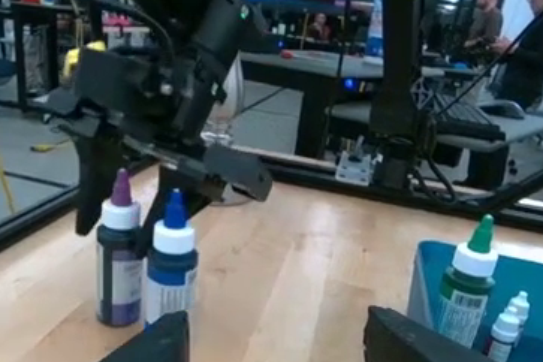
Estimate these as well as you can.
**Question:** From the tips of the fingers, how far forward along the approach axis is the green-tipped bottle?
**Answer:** 20.1 centimeters

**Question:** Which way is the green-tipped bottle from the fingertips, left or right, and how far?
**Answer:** right: 15.3 centimeters

